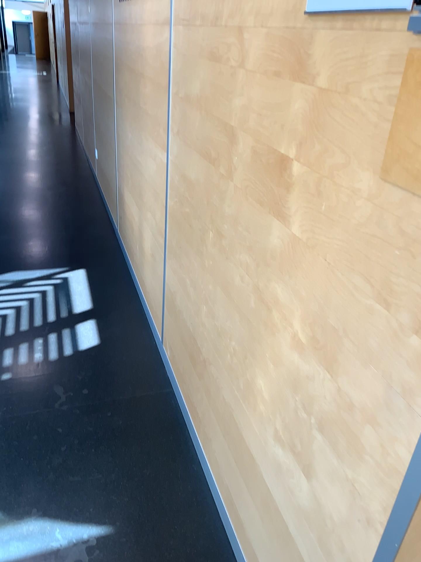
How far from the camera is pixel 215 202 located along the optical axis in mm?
1488

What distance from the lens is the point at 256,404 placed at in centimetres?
128

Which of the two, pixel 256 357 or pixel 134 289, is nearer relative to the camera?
pixel 256 357

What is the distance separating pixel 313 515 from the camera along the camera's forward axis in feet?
3.34

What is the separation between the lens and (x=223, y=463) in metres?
1.60

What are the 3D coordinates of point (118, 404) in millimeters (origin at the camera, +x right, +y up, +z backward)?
(-418, -590, -2150)

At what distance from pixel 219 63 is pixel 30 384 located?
5.49 feet

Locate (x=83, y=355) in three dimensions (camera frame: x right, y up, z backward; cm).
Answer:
(-66, -42, -245)

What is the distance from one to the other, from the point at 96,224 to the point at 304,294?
133 inches

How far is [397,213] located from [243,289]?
0.66m

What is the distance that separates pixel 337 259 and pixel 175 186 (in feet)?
4.01

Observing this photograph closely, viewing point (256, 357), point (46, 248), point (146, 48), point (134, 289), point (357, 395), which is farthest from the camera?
point (46, 248)

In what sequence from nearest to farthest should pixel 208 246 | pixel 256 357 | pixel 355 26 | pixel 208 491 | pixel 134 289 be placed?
pixel 355 26 < pixel 256 357 < pixel 208 246 < pixel 208 491 < pixel 134 289

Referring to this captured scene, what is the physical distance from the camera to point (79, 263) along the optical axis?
339 cm

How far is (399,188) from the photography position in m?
0.69

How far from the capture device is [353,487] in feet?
2.83

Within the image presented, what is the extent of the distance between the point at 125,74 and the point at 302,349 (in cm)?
251

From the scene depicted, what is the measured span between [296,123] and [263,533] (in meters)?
1.09

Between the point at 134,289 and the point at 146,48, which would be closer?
the point at 146,48

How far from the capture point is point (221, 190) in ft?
4.67

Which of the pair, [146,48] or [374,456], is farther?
[146,48]

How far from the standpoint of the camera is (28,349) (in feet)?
8.09

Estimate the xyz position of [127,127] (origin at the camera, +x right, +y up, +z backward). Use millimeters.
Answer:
(-537, 959, -3057)
